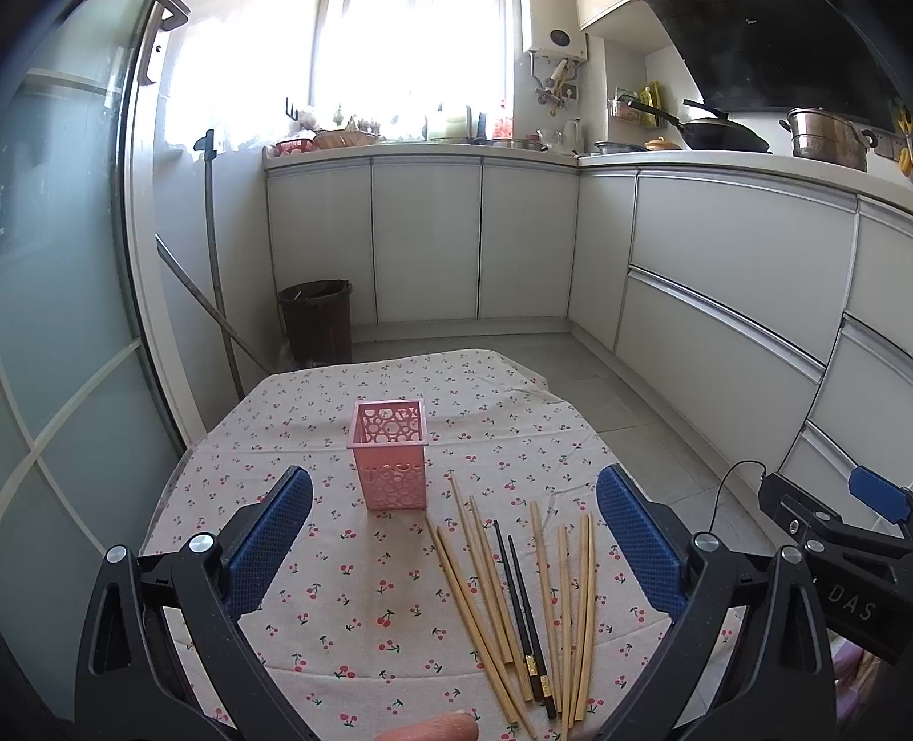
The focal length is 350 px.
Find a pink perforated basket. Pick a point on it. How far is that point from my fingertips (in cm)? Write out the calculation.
Where the fingertips would meet: at (455, 464), depth: about 13.1 cm
Pink perforated basket: at (398, 446), depth: about 32.0 cm
Forward = object depth - fingertip depth = 32.0 - 13.1 = 18.9 cm
Right of the fingertips: about -5.4 cm
Down from the fingertips: about 3.4 cm
Straight-line distance = sqrt(forward^2 + right^2 + down^2) = sqrt(18.9^2 + (-5.4)^2 + 3.4^2) = 19.9 cm
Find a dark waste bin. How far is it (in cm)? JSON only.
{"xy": [315, 309], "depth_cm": 100.8}
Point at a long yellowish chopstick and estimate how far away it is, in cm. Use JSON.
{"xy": [534, 508], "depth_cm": 36.6}
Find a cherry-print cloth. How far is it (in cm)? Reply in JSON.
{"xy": [356, 628], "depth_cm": 23.7}
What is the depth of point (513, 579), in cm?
28.9
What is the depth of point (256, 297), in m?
1.024
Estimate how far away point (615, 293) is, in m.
1.100
